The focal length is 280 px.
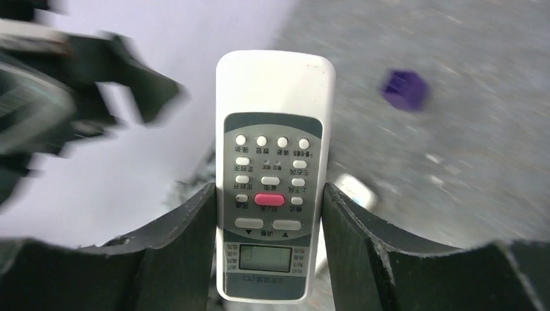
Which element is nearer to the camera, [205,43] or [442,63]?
[442,63]

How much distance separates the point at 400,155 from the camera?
1.054ft

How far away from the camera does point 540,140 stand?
233 mm

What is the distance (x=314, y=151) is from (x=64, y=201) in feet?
2.57

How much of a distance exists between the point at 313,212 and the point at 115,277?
102 mm

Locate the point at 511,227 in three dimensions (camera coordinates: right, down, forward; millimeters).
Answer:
(193, 58, 226)

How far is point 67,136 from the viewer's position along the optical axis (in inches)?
9.24

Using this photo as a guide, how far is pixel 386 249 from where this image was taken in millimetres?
65

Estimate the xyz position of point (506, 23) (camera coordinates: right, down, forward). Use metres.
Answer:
(0.242, -0.139, 0.289)

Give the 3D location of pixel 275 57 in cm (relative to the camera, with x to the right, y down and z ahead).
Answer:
(0.1, -4.4, 12.3)

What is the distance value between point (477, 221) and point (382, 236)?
22.5 cm

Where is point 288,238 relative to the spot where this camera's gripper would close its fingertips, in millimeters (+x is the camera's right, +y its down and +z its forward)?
(9, 26, -4)

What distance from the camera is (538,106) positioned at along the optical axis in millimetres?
243

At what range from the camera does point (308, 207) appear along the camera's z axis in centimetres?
14.0

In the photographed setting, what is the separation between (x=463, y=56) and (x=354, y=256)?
324 mm

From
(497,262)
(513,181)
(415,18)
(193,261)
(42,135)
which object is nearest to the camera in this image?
(497,262)

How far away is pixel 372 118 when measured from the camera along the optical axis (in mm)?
370

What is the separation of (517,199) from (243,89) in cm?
24.7

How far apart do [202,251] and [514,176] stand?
266 millimetres

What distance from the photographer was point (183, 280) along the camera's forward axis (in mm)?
86

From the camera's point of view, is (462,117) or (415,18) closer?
(462,117)

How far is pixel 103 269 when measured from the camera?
0.05 meters

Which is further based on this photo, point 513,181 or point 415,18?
point 415,18

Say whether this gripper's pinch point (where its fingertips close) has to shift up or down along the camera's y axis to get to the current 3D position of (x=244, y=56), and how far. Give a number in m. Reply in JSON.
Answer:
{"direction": "up", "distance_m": 0.061}

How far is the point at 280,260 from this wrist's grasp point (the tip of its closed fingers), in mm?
39

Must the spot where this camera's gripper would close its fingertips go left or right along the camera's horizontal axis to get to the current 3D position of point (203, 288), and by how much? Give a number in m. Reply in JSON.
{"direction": "left", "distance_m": 0.026}

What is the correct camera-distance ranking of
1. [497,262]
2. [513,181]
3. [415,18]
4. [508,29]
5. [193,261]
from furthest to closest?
[415,18] → [508,29] → [513,181] → [193,261] → [497,262]
